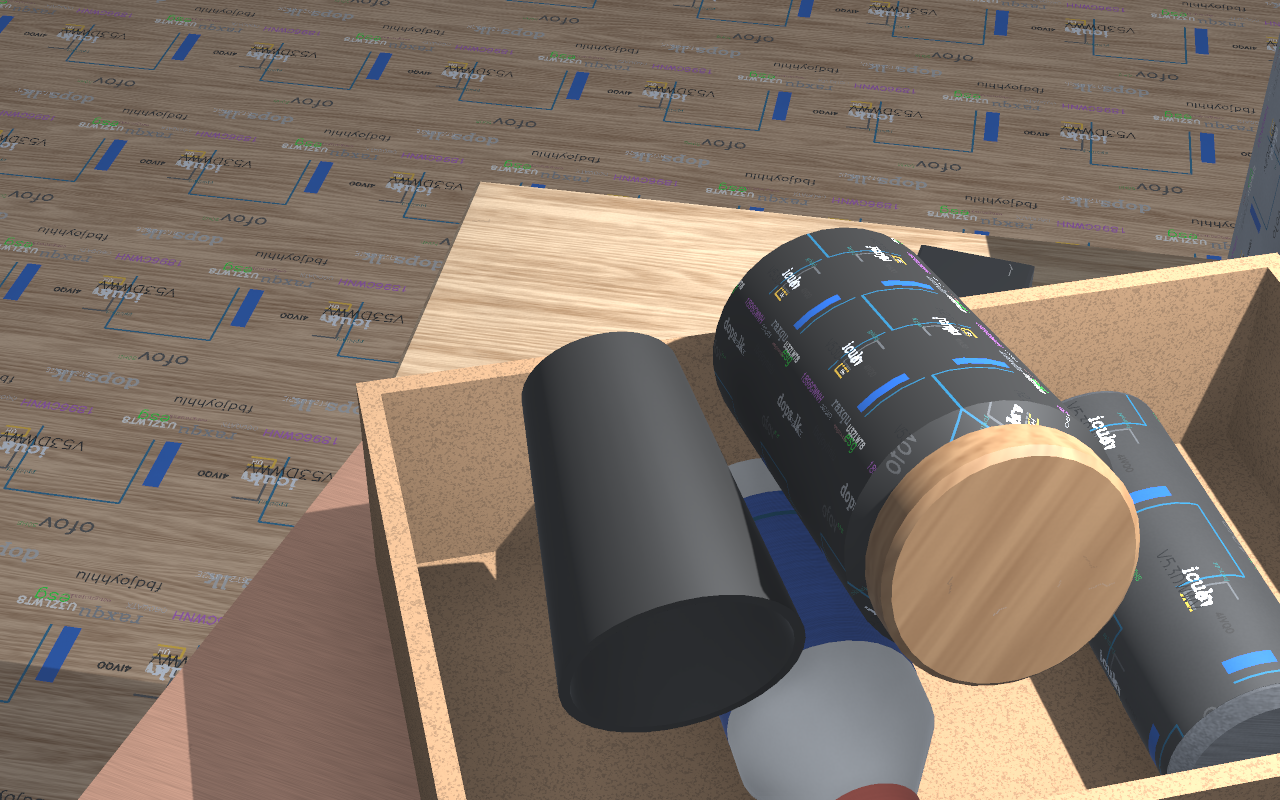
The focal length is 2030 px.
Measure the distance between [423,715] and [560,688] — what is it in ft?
0.12

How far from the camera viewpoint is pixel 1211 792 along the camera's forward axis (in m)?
0.49

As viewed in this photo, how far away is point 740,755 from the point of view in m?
0.55

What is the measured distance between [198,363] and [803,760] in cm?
134.1

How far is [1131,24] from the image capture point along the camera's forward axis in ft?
7.43

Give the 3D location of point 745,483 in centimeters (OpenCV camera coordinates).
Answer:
(3.1, 2.5, 59.9)

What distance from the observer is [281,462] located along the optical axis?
1699 millimetres

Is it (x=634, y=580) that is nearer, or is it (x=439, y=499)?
(x=634, y=580)

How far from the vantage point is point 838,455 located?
506 millimetres

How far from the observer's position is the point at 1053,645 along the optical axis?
0.50 m

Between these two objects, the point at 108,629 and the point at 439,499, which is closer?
the point at 439,499

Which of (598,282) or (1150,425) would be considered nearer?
(1150,425)

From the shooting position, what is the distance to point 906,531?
0.47 m

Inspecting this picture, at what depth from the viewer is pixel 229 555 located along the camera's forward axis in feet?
5.29

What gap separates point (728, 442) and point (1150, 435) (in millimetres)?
131

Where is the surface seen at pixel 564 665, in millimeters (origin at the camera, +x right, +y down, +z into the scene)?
(-19, 67, 512)
